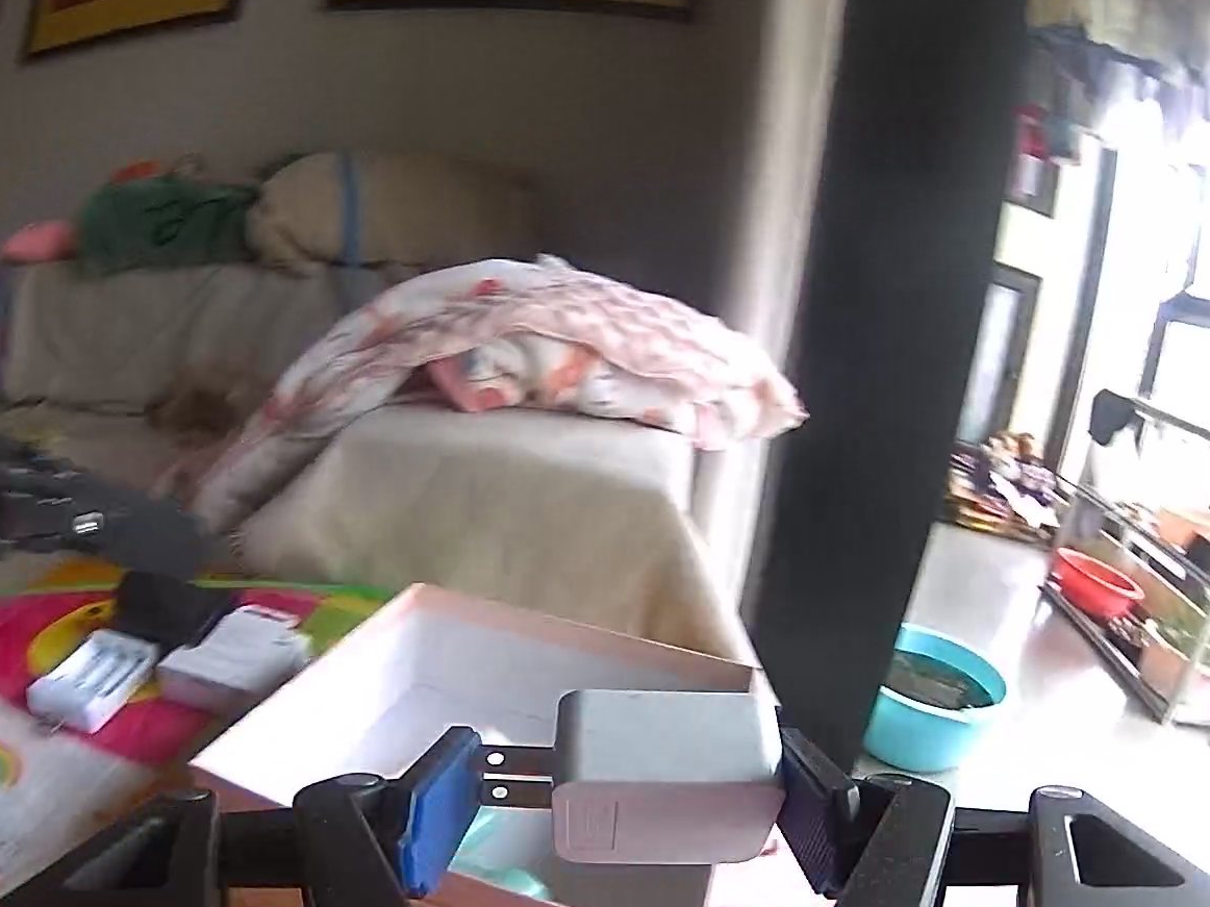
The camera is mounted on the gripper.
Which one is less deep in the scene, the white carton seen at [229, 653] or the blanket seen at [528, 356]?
I'd say the white carton.
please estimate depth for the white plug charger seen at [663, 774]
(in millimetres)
I'd estimate 114 millimetres.
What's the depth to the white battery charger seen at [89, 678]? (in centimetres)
Somewhere near 35.3 centimetres.
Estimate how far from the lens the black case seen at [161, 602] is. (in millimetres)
Roughly 395 millimetres from the viewpoint.
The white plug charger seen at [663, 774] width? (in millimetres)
Approximately 34 millimetres.
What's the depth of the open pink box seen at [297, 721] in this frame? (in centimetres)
Maybe 31.6 centimetres.
